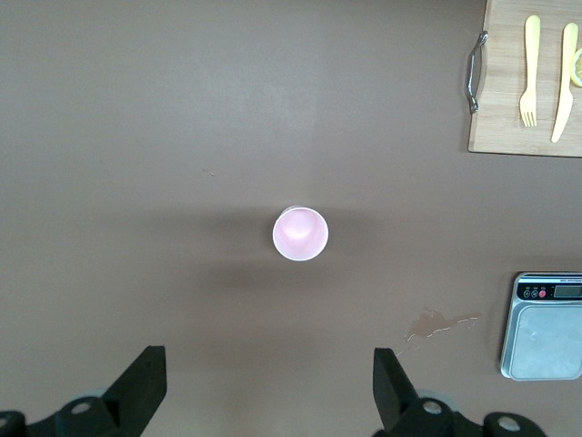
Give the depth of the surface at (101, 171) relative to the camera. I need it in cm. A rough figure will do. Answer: 52 cm.
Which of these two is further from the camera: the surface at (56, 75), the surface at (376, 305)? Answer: The surface at (376, 305).
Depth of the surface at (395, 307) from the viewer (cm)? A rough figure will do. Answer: 61 cm.
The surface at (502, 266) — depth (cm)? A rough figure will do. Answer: 61 cm.
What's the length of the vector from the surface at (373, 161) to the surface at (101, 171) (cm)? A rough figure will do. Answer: 41 cm.
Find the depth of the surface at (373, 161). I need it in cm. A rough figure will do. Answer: 56 cm.
